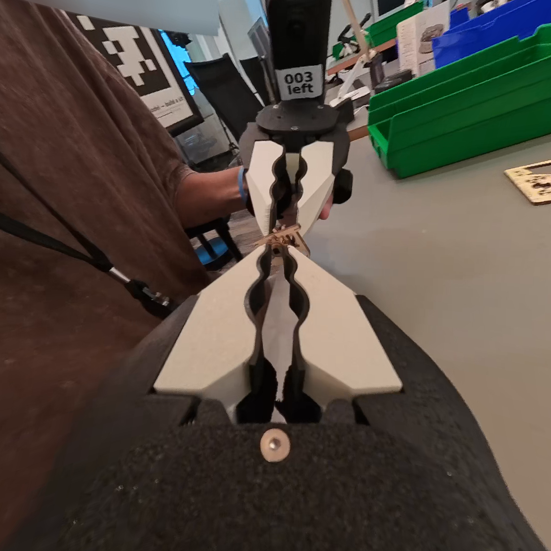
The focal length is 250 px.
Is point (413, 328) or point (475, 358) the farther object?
point (413, 328)

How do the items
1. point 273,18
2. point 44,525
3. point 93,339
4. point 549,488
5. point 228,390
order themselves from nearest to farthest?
1. point 44,525
2. point 228,390
3. point 549,488
4. point 273,18
5. point 93,339

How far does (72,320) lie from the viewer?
0.640ft

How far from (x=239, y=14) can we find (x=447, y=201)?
5435mm

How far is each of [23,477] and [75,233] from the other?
16.4 cm

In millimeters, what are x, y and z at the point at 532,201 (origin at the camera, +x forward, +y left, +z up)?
(269, -282, 81)

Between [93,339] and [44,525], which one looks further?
[93,339]

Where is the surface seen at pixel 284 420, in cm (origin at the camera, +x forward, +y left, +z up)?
(20.3, -0.7, -11.8)

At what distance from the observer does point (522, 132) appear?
35.3 cm

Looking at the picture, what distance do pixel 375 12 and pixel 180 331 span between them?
5.279 metres

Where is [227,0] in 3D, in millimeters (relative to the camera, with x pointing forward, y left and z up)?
(3832, 739, 4229)

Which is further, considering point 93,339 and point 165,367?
point 93,339

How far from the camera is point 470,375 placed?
0.578 feet

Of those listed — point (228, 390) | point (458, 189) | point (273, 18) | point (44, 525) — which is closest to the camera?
point (44, 525)

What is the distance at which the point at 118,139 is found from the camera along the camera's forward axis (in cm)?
27.1

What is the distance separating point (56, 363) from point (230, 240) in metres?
0.629

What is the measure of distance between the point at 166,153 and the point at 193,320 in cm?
37.4

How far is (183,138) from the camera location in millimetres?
3931

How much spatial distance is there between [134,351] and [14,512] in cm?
17.4

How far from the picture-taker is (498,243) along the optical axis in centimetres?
25.0

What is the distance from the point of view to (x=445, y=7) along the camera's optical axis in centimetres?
72.0

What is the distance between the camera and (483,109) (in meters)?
0.335

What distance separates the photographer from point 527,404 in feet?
0.505
